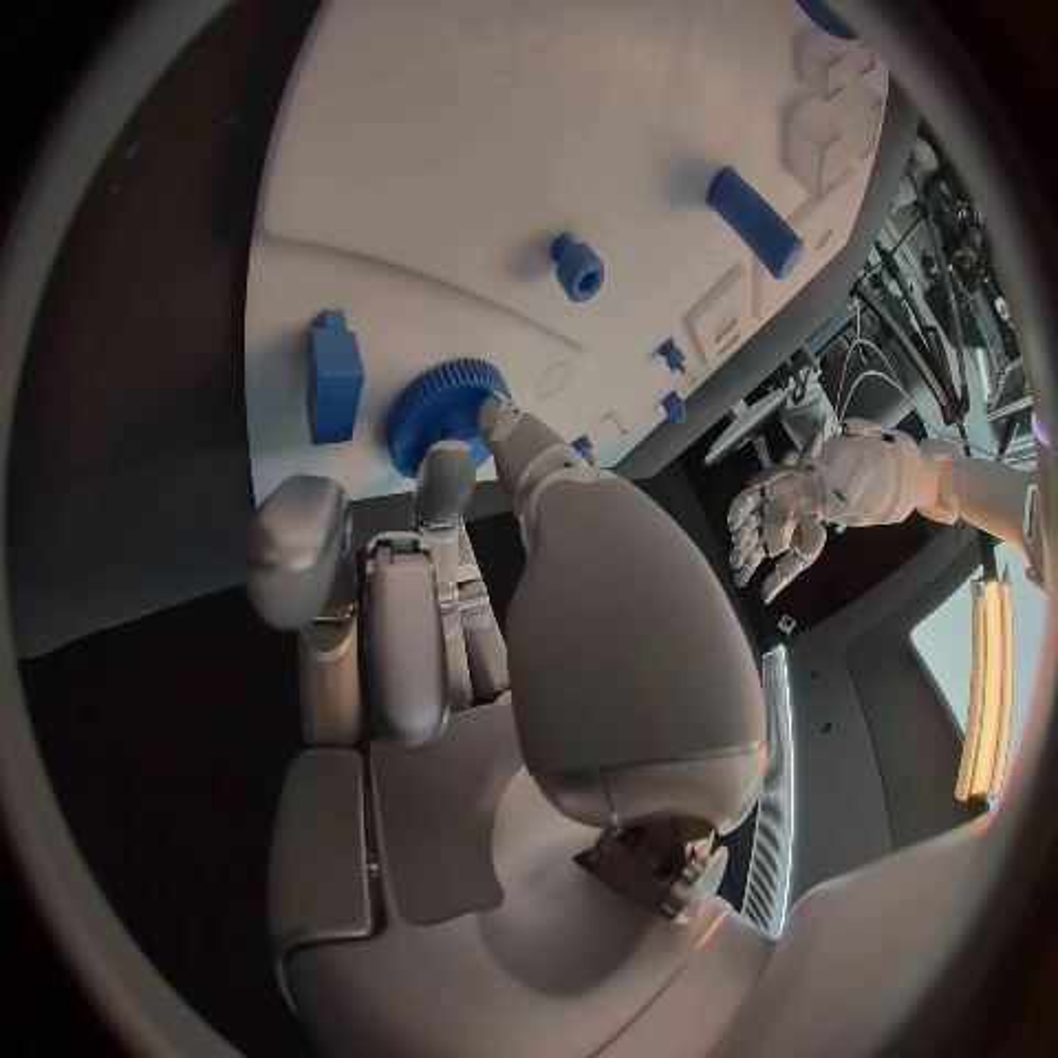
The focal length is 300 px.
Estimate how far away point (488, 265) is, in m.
0.075
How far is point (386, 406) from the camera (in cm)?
11.8
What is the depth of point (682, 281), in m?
0.135
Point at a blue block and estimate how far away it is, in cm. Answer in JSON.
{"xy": [333, 373], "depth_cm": 6.1}
